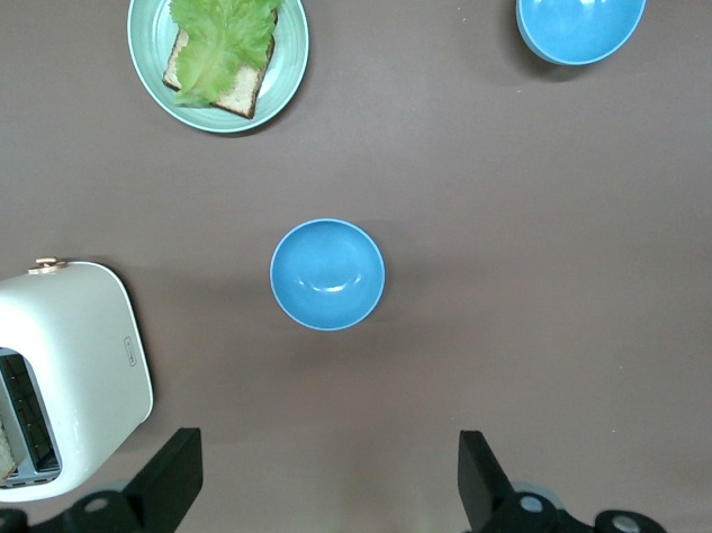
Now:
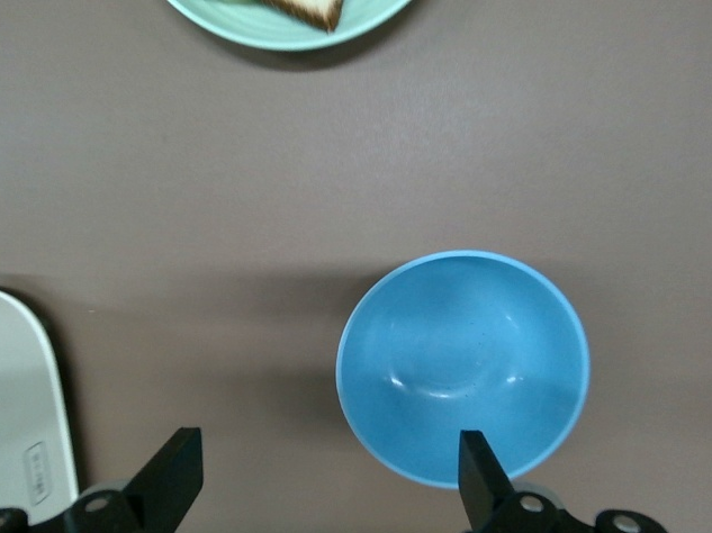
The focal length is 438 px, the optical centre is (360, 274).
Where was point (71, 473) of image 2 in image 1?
[144, 360]
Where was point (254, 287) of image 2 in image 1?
[228, 247]
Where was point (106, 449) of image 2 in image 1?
[158, 344]
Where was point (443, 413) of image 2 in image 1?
[330, 300]
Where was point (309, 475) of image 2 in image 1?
[269, 344]
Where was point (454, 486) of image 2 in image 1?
[333, 329]
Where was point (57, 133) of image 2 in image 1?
[116, 178]
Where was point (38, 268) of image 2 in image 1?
[112, 249]
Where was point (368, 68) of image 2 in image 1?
[272, 133]
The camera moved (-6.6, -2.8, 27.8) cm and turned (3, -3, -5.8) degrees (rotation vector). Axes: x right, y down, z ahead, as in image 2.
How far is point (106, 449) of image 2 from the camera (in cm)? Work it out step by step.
Match in image 1: (158, 344)
Lens distortion: small
Without the rotation = (158, 344) rotated by (-3, 3, 5.8) degrees = (177, 346)
Shift in y = 346 − 449 = -103 px
Pixels from centre = 346 − 274 = 72 px
Depth = (focal length × move down − pixels from centre × move ahead) ÷ shift = (438 × (-2.8) − 72 × 27.8) ÷ (-103) = (-1226.4 − 2001.6) ÷ (-103) = -3228 ÷ (-103) = 31.3 cm
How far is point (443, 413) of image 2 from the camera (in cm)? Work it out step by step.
Match in image 1: (330, 300)
Lens distortion: small
Without the rotation = (330, 300) rotated by (-3, 3, 5.8) degrees = (349, 321)
Shift in x = 349 − 443 = -94 px
Pixels from centre = 349 − 360 = -11 px
Depth = (focal length × move right − pixels from centre × move ahead) ÷ shift = (438 × (-6.6) − (-11) × 27.8) ÷ (-94) = (-2890.8 − (-305.8)) ÷ (-94) = -2585 ÷ (-94) = 27.5 cm
